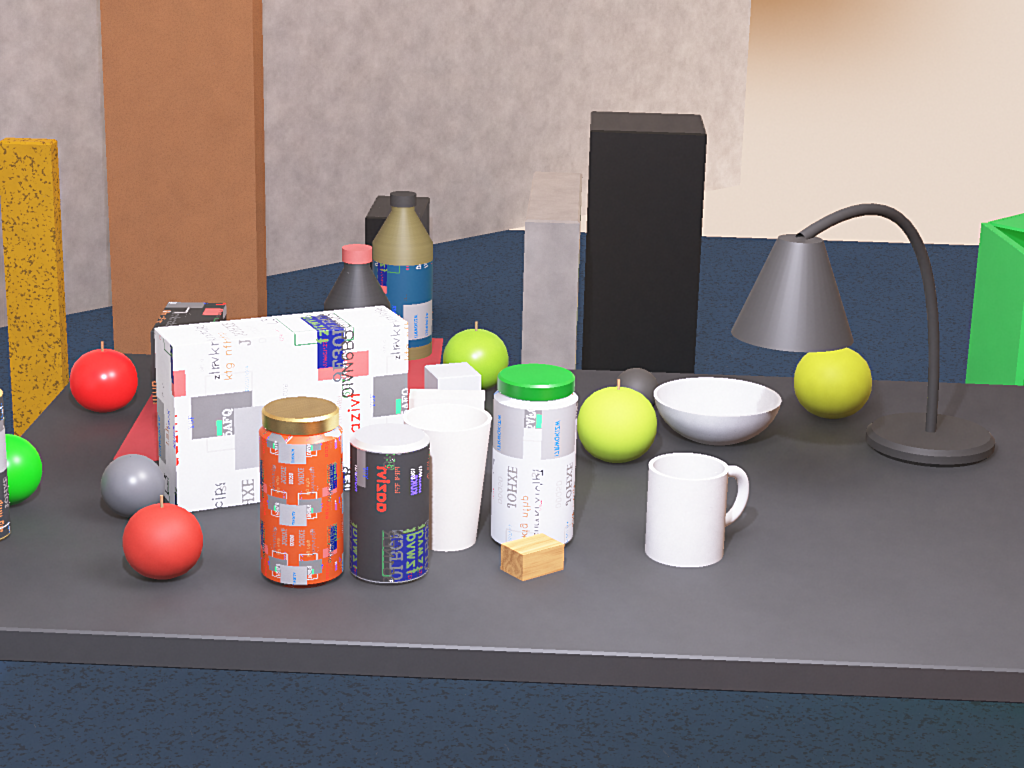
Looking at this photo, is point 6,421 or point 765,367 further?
point 765,367

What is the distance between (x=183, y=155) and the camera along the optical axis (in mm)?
4270

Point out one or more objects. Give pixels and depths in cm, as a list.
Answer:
- ball (132, 484): 167.2 cm
- mug (690, 508): 160.9 cm

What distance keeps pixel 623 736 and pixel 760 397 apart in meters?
1.233

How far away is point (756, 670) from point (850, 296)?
4452mm

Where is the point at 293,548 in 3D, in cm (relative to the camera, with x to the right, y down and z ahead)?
(-17.7, 13.3, 154.7)

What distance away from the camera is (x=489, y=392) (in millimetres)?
2079

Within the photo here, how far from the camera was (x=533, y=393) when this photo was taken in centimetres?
159.9

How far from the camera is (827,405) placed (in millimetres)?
1986

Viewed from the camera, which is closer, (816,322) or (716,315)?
(816,322)

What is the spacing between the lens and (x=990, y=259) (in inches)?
128.14

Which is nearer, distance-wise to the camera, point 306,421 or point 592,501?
point 306,421

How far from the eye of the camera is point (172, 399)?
1686mm

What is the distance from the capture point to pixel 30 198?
340.6 cm

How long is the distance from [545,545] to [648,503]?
0.102 meters

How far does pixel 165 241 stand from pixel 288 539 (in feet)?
9.470

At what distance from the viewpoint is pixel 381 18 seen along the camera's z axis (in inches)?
234.47

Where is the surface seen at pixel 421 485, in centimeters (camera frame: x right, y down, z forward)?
(-7.4, 8.3, 155.7)
